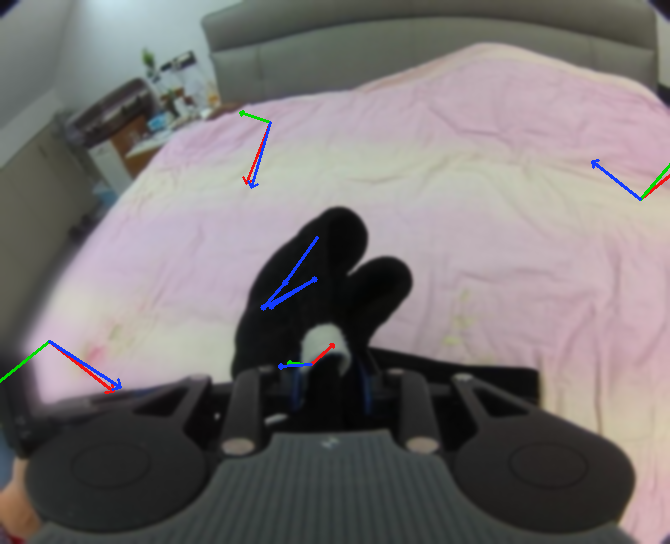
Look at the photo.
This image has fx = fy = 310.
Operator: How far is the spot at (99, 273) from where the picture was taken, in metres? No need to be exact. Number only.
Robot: 0.64
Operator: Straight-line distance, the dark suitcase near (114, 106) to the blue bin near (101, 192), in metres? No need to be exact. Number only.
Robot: 0.92
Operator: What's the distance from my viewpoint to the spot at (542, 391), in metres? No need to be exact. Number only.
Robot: 0.29
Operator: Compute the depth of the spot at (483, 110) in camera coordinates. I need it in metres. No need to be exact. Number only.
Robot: 0.62
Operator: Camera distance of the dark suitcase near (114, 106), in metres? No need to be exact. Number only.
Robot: 1.33
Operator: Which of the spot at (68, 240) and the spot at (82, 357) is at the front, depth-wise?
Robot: spot at (82, 357)
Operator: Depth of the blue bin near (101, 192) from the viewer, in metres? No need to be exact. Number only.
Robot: 1.97
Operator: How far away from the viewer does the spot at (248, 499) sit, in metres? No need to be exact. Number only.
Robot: 0.04
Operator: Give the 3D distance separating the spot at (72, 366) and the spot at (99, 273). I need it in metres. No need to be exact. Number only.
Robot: 0.27
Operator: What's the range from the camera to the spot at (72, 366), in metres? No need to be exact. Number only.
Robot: 0.47
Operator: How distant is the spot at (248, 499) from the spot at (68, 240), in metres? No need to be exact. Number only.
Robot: 3.46
